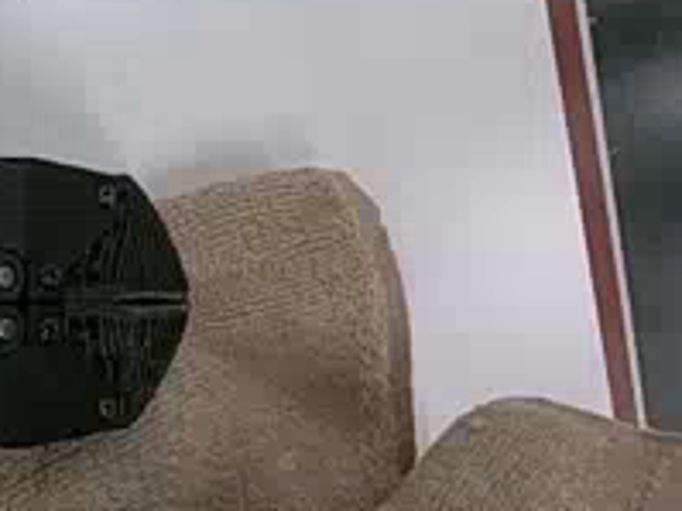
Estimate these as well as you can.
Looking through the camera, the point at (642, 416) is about 319 cm away.
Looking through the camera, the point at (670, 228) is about 369 cm away.
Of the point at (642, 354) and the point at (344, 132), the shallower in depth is the point at (344, 132).
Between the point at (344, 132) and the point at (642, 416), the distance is 329 cm.
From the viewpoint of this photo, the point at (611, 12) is 314 cm away.
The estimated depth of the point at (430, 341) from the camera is 33 cm.
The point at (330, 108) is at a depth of 29 cm.
